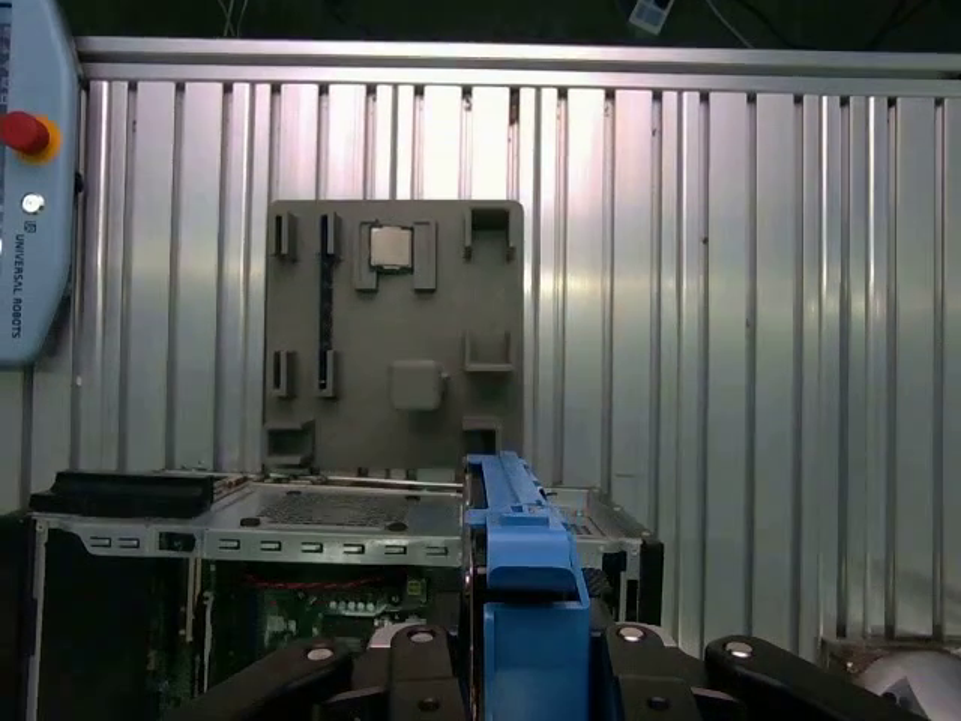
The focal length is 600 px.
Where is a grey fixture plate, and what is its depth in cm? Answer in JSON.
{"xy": [451, 310], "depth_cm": 48.3}
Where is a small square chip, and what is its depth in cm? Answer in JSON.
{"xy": [392, 244], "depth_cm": 47.6}
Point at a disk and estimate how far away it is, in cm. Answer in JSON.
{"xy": [518, 579], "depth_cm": 12.2}
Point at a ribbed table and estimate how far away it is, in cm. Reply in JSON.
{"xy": [751, 301], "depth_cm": 49.8}
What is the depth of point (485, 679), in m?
0.117
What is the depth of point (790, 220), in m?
0.497
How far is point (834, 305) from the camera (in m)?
0.496
